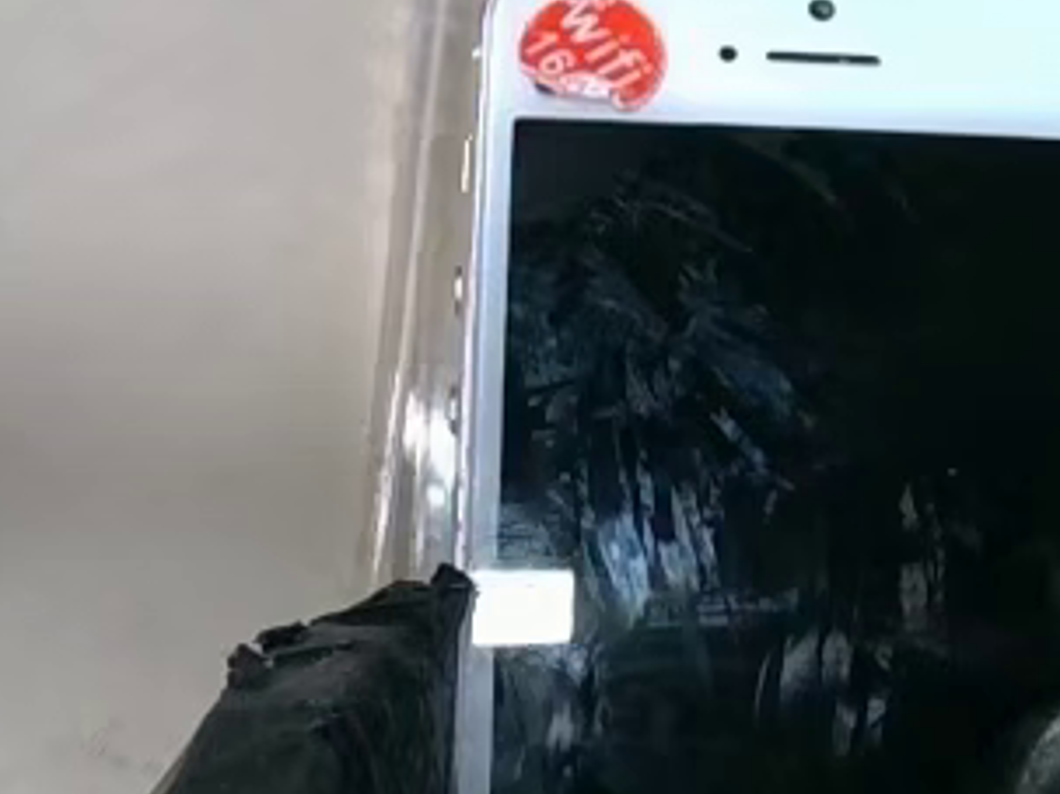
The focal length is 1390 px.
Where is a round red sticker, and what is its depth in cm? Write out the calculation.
Pixel: (592, 43)
Edges: (525, 28), (663, 65)
Span in pixels = √((663 − 525)² + (65 − 28)²) = 143 px
Actual span ≈ 1.2 cm
Distance from the camera = focal length × actual span / span in pixels = 1390 × 1.2 / 143 = 11.7 cm
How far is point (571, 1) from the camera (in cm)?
11.2
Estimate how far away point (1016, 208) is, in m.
0.111
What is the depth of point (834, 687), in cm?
9.9
